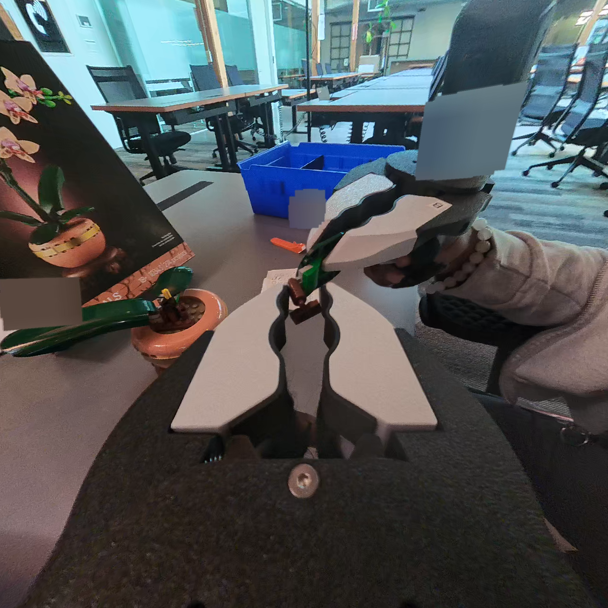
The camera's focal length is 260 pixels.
What's the distance to point (x=489, y=336) from the camera position (inches)?
Depth: 13.4 in.

How far does point (x=471, y=349) lie from the point of view of this shot (inches)?
Point (x=471, y=349) sits about 43.8 in away.

How far does point (x=26, y=478) lie from the point of view of this shot (inches)?
The camera is 7.9 in from point (x=26, y=478).

Give an estimate of the distance between point (x=600, y=439) and point (x=190, y=573). In inches, please.
16.9 in

Straight-line distance, point (x=234, y=100) to point (x=471, y=349) (inches)?
The distance is about 124.3 in.

Tell me by how much point (x=245, y=154) is farther from the camera than point (x=600, y=439). In inches, please.
Point (x=245, y=154) is 137.2 in farther back.

